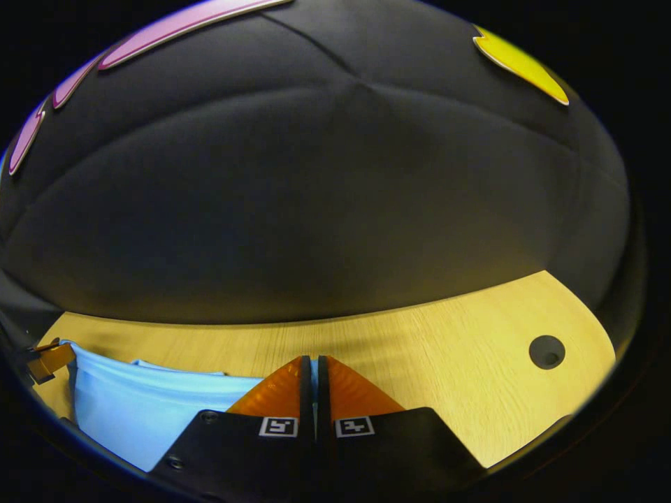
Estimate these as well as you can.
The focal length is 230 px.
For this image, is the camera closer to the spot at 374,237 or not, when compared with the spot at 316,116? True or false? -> False.
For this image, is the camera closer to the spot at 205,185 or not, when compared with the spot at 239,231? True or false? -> True.
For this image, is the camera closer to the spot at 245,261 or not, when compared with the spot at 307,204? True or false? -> False.
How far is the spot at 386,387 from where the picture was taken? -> 14.6 centimeters.
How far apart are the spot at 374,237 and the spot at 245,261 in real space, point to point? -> 9.5 centimeters.
